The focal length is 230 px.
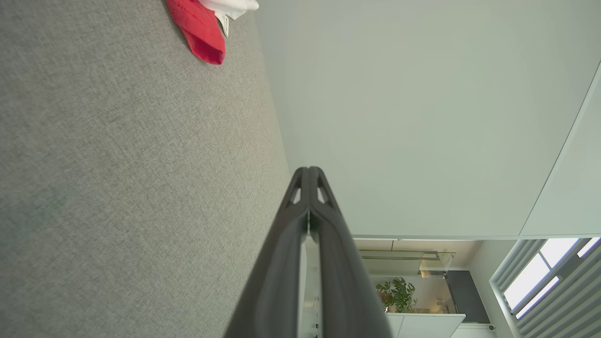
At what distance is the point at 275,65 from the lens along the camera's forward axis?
66.3cm

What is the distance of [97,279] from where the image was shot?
120 mm

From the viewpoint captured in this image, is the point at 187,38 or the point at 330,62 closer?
the point at 187,38

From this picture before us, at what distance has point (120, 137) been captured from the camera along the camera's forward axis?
0.129 m

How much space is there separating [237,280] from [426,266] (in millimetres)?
3585

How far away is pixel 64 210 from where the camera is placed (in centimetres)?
10.5

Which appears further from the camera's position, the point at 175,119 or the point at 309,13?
the point at 309,13

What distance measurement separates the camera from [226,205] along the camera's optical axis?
0.748 feet

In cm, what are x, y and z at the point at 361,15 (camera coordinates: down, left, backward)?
(-36.6, -15.6, -56.6)

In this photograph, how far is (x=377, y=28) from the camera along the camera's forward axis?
575 millimetres

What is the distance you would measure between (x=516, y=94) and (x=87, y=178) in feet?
2.841

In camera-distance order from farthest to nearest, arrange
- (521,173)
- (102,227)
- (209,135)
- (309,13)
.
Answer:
(521,173), (309,13), (209,135), (102,227)

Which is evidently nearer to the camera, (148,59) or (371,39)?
(148,59)

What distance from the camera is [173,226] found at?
0.167m

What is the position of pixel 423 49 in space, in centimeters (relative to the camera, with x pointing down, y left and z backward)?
(-29.1, -32.1, -58.2)

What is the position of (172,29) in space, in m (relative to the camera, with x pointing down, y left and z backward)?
(-0.096, 0.092, -0.163)

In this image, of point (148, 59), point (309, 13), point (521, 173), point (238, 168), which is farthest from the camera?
point (521, 173)

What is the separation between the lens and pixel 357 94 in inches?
26.37

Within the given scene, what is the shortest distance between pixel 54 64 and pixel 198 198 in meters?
0.122

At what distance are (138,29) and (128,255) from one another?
13.9 cm

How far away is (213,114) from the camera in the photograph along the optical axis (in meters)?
0.208

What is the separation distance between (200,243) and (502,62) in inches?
30.66

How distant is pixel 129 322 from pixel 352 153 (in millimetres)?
710
